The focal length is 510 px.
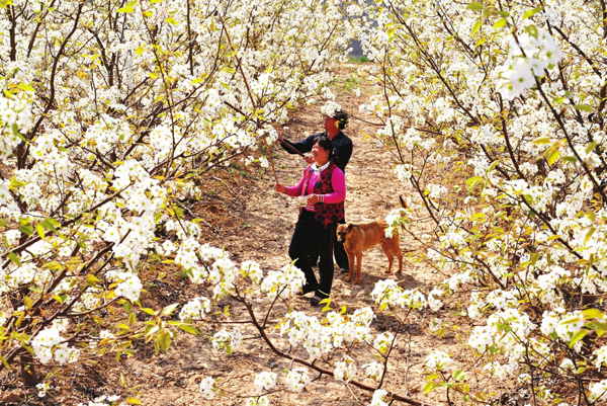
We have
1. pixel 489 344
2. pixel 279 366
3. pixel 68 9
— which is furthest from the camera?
pixel 68 9

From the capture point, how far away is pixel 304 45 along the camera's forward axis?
41.3ft

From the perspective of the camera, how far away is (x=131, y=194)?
2.88 m

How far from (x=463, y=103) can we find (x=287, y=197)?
4.92m

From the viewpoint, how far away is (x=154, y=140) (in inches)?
135

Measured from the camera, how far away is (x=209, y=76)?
14.1 feet

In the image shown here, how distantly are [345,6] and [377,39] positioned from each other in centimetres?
929

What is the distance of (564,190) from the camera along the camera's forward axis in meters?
4.81

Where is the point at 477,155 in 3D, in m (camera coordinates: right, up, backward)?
(1.63, 0.45, -4.80)

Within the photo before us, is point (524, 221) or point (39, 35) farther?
point (39, 35)

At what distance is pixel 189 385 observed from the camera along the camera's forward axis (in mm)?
4914

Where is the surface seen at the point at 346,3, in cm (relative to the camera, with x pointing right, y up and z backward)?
(121, 560, -1435)

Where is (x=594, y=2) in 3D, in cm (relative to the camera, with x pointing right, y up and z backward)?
(434, 299, -762)

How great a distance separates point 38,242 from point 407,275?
16.2ft

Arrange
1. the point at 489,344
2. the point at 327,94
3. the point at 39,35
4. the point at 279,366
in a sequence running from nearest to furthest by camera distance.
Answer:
the point at 489,344 → the point at 279,366 → the point at 39,35 → the point at 327,94

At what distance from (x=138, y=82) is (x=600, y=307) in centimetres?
637

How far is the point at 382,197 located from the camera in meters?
9.98

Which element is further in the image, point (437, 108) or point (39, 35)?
point (39, 35)

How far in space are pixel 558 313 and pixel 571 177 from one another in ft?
6.83

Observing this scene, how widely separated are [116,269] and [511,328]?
3420mm

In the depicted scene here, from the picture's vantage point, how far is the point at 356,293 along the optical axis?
668cm

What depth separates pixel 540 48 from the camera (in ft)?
6.91

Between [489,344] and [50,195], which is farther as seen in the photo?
[50,195]
